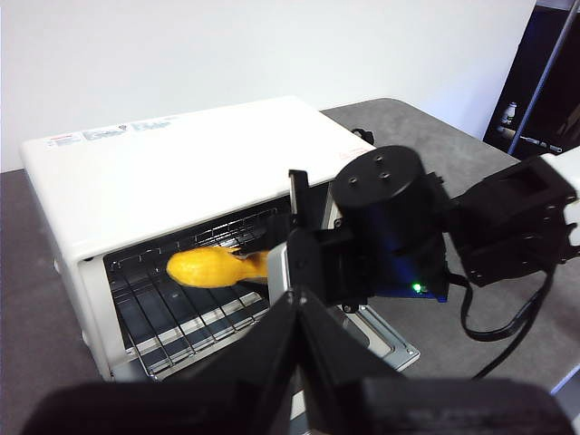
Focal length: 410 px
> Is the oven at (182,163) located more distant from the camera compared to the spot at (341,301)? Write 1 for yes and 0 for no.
1
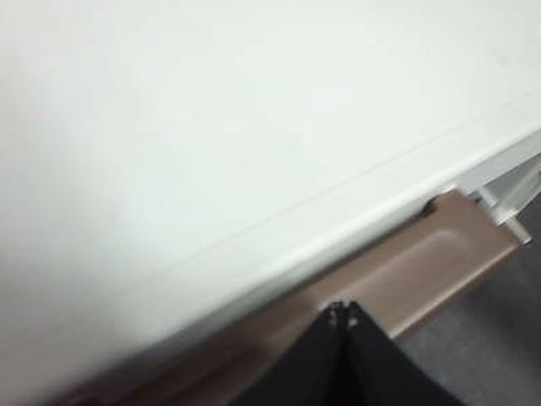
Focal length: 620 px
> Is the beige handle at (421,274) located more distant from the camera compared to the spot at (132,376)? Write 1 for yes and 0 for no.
1
